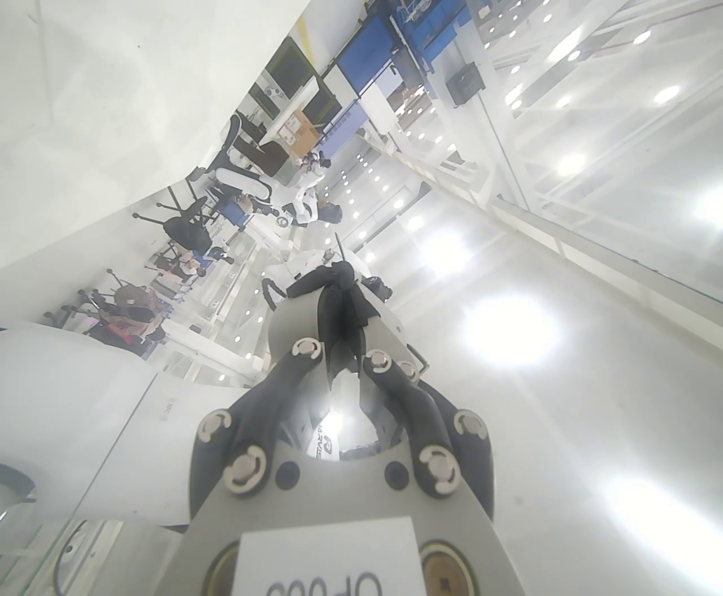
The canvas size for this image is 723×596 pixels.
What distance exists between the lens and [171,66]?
29.8 cm

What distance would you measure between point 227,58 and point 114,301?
420.2cm

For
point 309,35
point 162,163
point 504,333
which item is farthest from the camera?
point 504,333

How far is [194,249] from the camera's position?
346.6cm

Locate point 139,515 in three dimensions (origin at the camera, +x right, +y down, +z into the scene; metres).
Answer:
(-0.308, 0.324, 0.372)

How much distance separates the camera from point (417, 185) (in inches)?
258.75

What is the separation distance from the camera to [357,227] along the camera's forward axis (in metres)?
6.859

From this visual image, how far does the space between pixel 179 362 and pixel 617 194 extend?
25.898 feet

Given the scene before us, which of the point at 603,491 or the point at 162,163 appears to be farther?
the point at 603,491

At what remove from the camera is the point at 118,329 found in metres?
3.325

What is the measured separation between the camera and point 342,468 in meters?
0.062

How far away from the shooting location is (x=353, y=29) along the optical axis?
4264 millimetres

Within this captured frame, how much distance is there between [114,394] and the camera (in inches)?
15.38

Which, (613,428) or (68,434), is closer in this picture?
(68,434)

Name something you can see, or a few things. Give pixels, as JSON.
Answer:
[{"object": "thin zip tie", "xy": [340, 250]}]

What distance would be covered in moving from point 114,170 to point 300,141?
203.0 cm

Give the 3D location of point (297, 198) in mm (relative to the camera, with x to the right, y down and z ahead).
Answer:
(-450, -869, 2241)

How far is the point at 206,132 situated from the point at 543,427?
16.736 feet
